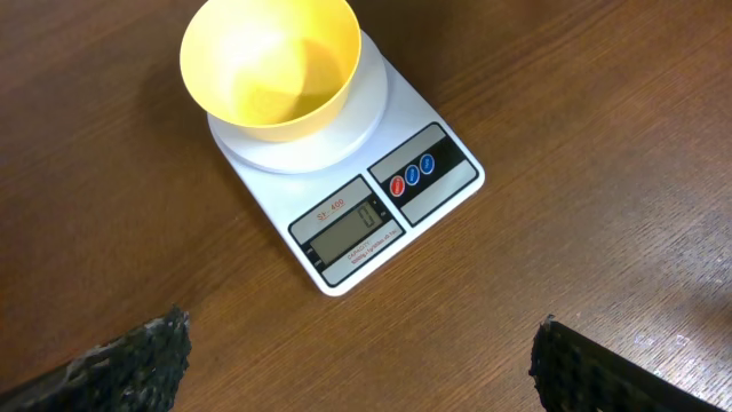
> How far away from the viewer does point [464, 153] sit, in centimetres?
28.7 cm
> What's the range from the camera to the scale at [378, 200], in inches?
10.9 in
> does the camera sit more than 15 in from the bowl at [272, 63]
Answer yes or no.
no
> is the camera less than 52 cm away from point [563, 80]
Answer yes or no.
yes
